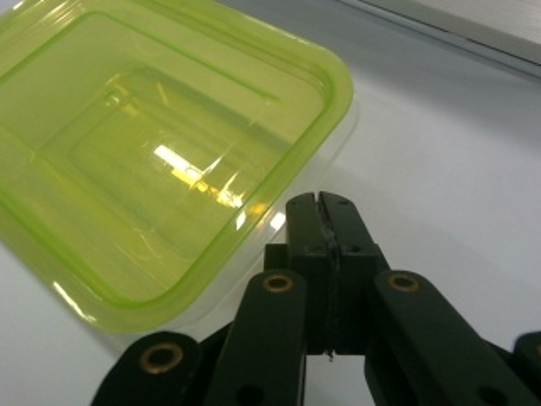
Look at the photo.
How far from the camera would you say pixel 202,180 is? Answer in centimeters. 17.0 cm
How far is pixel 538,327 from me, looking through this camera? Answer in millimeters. 124 mm
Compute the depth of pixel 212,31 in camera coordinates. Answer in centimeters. 21.1 cm
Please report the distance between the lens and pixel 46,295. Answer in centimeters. 15.7 cm
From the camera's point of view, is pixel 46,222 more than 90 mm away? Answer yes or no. yes
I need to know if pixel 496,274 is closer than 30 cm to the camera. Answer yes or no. yes
